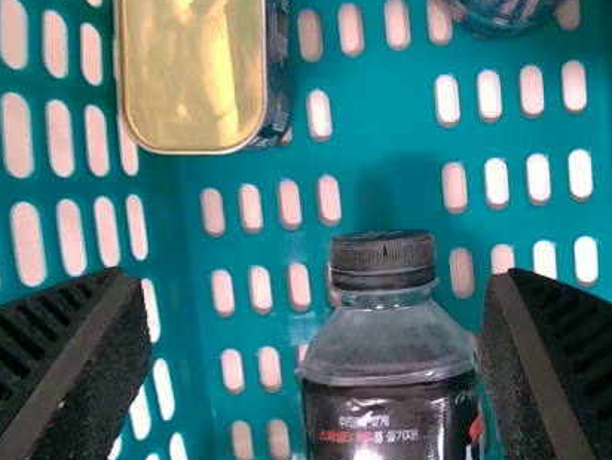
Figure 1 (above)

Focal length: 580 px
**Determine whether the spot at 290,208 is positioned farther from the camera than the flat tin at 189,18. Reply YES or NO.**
YES

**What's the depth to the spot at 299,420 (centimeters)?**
27.1 centimeters

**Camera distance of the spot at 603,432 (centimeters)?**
7.3 centimeters

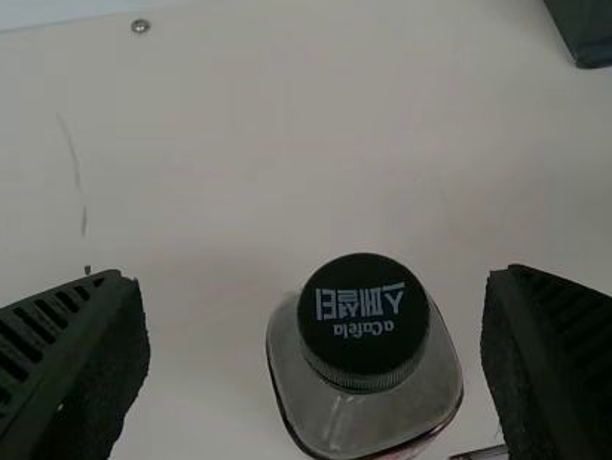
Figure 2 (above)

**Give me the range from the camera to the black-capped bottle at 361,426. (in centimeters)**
18.1 centimeters

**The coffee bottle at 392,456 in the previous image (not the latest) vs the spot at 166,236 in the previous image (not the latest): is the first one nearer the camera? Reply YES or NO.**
YES

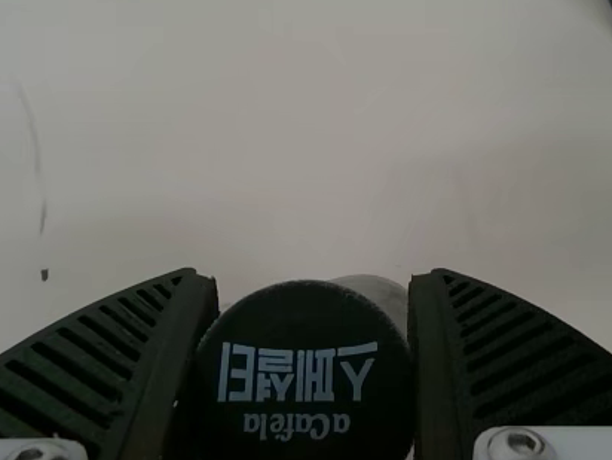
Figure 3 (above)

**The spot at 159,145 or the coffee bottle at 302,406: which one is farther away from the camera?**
the spot at 159,145

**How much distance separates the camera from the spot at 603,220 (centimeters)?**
29.9 centimeters

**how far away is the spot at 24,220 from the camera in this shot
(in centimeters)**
33.2 centimeters

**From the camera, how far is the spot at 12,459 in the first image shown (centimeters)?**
7.4 centimeters

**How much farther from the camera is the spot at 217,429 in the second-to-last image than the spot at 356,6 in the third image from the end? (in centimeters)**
6.7 centimeters

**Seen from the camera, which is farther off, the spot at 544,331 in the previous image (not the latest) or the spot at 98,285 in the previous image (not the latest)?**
the spot at 98,285 in the previous image (not the latest)

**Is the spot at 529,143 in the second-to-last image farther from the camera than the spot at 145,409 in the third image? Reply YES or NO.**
YES

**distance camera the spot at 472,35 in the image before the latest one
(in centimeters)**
43.3 centimeters

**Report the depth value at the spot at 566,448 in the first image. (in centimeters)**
7.2 centimeters

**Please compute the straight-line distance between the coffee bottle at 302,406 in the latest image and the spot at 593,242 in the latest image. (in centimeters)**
25.3 centimeters

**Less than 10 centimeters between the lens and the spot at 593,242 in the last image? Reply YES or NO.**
NO

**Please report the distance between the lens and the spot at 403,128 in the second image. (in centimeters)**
39.7 centimeters

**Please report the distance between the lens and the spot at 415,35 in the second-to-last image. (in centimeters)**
43.7 centimeters

